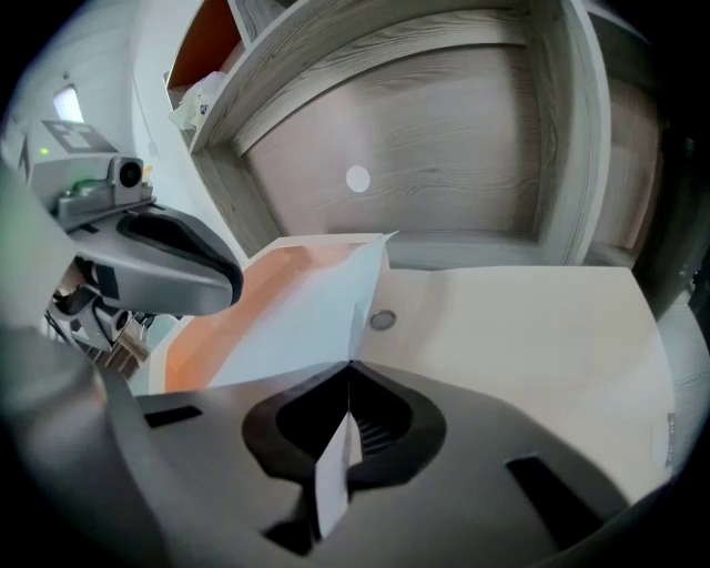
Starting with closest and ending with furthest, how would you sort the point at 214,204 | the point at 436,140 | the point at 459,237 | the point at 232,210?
the point at 436,140
the point at 459,237
the point at 214,204
the point at 232,210

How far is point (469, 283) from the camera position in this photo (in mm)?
152

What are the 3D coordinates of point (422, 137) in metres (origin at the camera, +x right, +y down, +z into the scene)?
(0.100, -0.212, 0.190)

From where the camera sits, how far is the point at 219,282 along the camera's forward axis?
0.07m

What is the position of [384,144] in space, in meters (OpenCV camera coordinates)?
(0.049, -0.218, 0.221)

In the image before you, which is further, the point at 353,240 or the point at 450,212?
the point at 450,212

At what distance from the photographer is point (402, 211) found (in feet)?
0.94

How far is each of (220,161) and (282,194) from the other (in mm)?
192

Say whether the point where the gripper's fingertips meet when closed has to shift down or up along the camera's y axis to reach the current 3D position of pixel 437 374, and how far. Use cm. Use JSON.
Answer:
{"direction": "down", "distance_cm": 2.1}

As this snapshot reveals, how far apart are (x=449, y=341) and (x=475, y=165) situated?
0.24m

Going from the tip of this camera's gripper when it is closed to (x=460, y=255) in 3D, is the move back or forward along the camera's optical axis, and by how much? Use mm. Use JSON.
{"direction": "forward", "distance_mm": 101}

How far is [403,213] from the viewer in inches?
11.34

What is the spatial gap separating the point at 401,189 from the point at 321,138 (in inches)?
6.92

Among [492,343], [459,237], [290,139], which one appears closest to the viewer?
[492,343]

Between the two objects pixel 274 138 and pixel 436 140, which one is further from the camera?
pixel 274 138

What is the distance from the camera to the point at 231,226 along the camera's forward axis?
1.195 ft

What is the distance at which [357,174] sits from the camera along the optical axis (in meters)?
0.28

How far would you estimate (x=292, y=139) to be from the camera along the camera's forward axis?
26.9 cm

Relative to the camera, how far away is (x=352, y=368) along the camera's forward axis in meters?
0.10

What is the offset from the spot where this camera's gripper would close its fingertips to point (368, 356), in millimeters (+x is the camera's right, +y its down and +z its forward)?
(21, 14, 37)

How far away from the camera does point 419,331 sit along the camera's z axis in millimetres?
142

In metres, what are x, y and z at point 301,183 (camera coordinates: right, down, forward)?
(-0.118, -0.222, 0.339)

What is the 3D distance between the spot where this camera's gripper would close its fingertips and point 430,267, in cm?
16.3

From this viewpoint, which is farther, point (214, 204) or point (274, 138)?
point (214, 204)

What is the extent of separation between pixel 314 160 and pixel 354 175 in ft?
0.30

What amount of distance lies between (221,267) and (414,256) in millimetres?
227

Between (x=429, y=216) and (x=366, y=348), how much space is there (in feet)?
0.81
